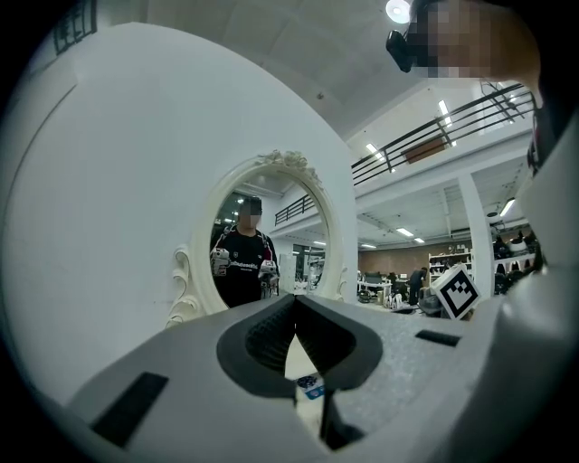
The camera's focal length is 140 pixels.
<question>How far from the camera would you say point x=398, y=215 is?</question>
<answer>3.092 m.</answer>
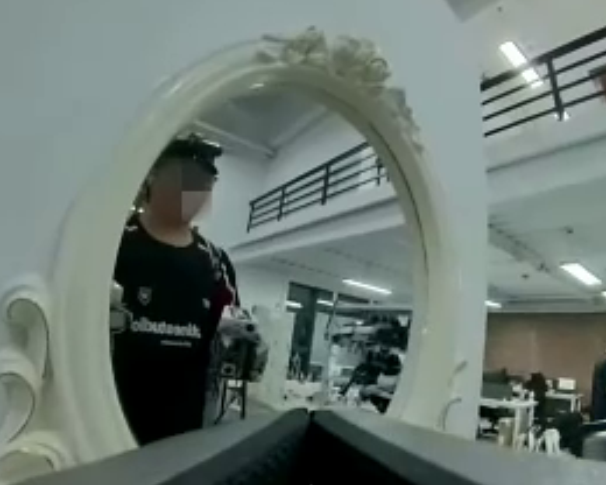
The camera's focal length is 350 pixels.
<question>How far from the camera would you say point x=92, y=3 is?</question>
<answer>0.309 m.</answer>
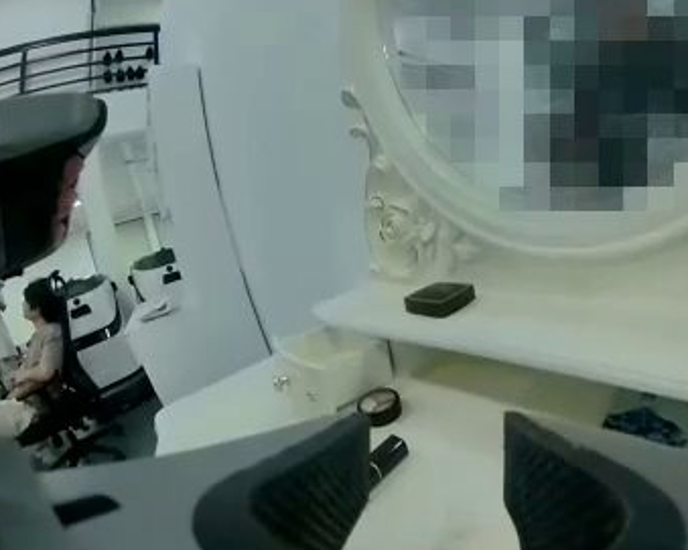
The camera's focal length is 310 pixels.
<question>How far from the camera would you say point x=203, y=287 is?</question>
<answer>1.525 m.</answer>
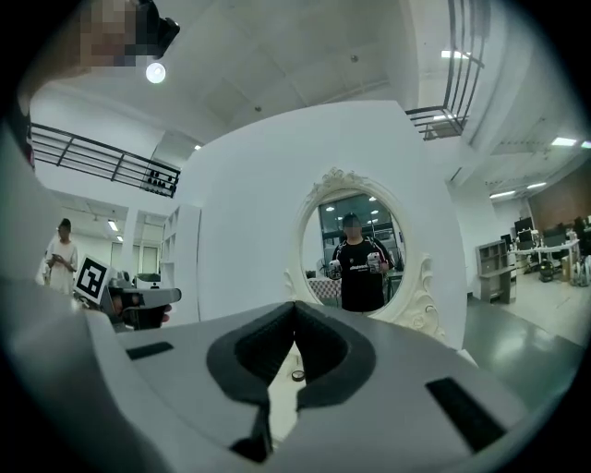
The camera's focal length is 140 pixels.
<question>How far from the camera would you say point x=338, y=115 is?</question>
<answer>0.678 m.</answer>
